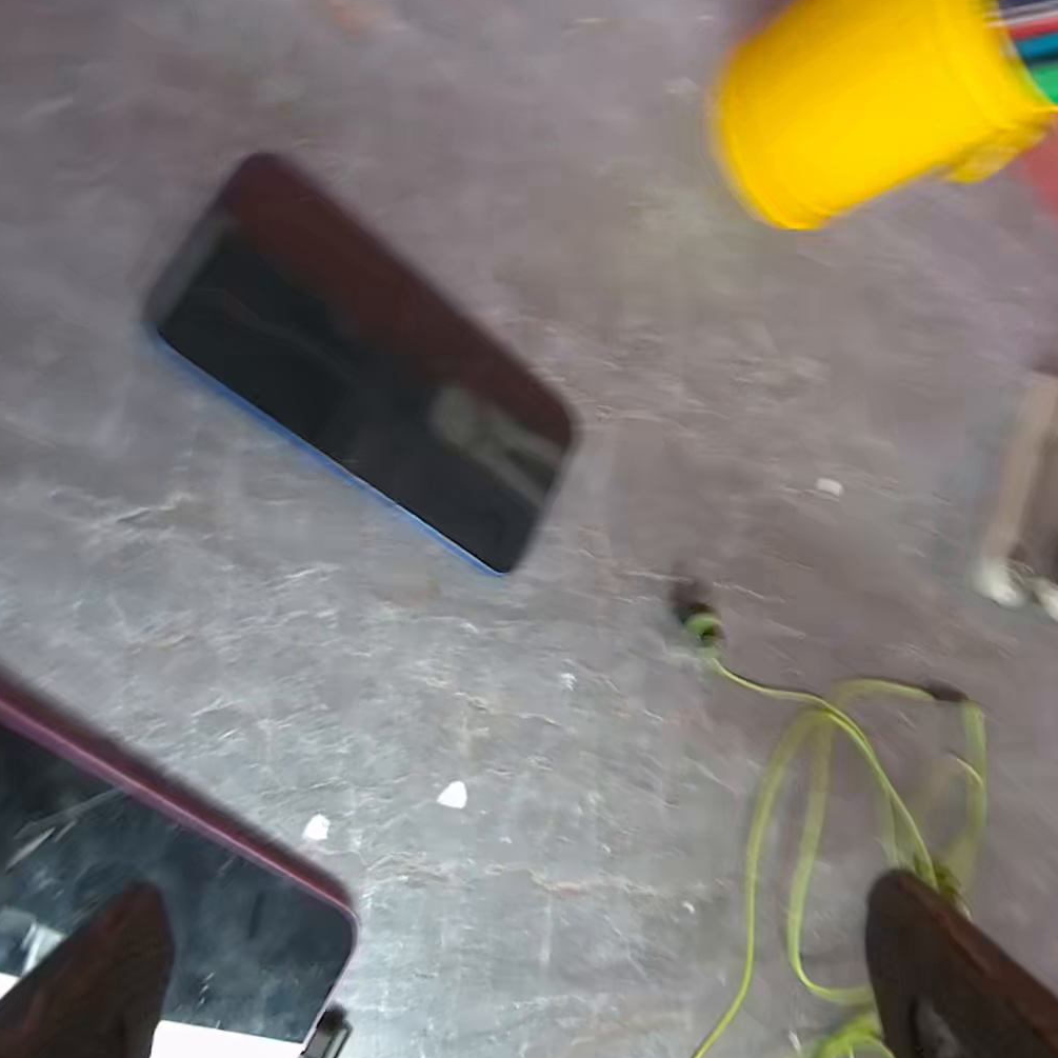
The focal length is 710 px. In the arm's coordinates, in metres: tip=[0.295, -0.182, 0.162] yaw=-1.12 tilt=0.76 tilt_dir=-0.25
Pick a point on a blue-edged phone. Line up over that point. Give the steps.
Blue-edged phone: pixel (285, 301)
Going straight down, the gripper lands at: (271, 722)
Gap right in the image ≈ -0.001 m
Gap up in the image ≈ 0.123 m
Image right, in the arm's axes = (cos(yaw), sin(yaw)) = (cos(-1.12), sin(-1.12)) = (0.436, -0.900)
Image up, in the arm's axes = (-sin(yaw), cos(yaw)) = (0.900, 0.436)
Move = gap right × image right + gap up × image up = -0.001 × (0.436, -0.900) + 0.123 × (0.900, 0.436) = (0.110, 0.055) m
Goal = tip + move = (0.295, -0.182) + (0.110, 0.055) = (0.405, -0.127) m
Length of the move = √(0.110² + 0.055²) = 0.123 m
Lined up before moving (within 0.02 m)? 0.123 ≥ 0.02, so no
